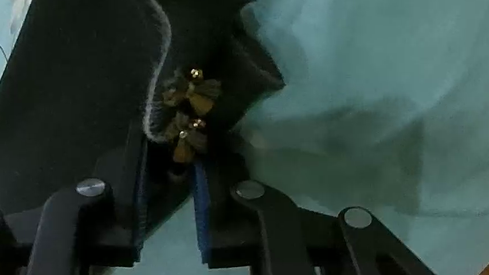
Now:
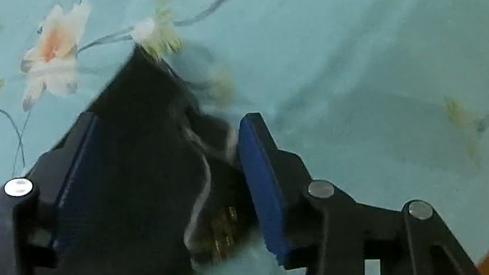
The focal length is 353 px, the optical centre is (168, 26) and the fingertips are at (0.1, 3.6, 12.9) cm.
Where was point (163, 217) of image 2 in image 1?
[132, 101]
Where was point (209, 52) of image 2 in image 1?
out of view
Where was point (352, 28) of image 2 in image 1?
out of view
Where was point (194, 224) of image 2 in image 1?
[152, 99]
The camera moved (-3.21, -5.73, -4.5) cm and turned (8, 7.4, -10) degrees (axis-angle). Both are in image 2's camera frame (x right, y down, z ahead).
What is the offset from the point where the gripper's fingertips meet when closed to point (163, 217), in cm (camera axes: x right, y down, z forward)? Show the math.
Match in image 1: (132, 101)
Lens distortion: significant, but it mostly cancels in the depth
Without the rotation = (132, 101) rotated by (-8, -7.4, 10) degrees = (65, 145)
Disparity in x = 65 - 163 = -98 px
Pixels from centre = 65 - 168 = -103 px
Depth = (focal length · move right - pixels from centre · move ahead) / disparity = (353 · (-3.21) - (-103) · (-4.5)) / (-98) = (-1133.13 - 463.5) / (-98) = -1596.63 / (-98) = 16.3 cm
Right of the camera ≈ -0.3 cm
Down from the camera ≈ 9.9 cm
From the fingertips = (right, down, depth) - fingertips = (-0.3, 9.9, 16.3) - (0.1, 3.6, 12.9) = (-0.4, 6.3, 3.4) cm
Between the fingers? no
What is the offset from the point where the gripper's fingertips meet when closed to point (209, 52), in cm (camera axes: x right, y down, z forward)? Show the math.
Match in image 1: out of view, so can't triangulate
Depth by eye ≈ 20.2 cm
Right of the camera = (x - centre x) · depth / focal length = (209 - 168) · 20.2 / 353 = 2.3 cm
Down from the camera = (y - centre y) · depth / focal length = (52 - 26) · 20.2 / 353 = 1.5 cm
From the fingertips = (right, down, depth) - fingertips = (2.3, 1.5, 20.2) - (0.1, 3.6, 12.9) = (2.2, -2.1, 7.3) cm
Between the fingers? no
